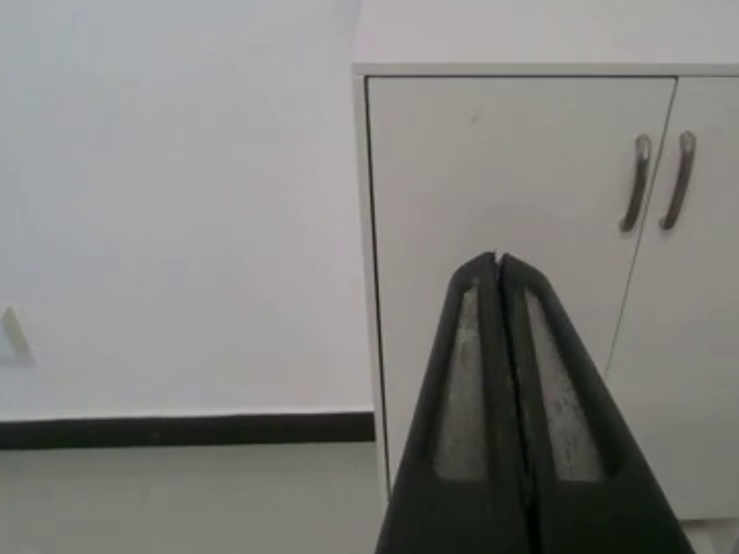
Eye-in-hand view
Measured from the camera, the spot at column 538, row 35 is 0.57 m away.
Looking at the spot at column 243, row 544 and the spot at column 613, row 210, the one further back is the spot at column 243, row 544.
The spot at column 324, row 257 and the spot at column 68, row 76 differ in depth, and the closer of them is the spot at column 68, row 76.
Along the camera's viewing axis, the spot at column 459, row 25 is 0.59 m out.
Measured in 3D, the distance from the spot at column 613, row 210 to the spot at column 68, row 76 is 0.67 m.
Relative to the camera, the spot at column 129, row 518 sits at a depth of 1.13 m.
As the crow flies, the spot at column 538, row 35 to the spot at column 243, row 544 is 0.89 m.
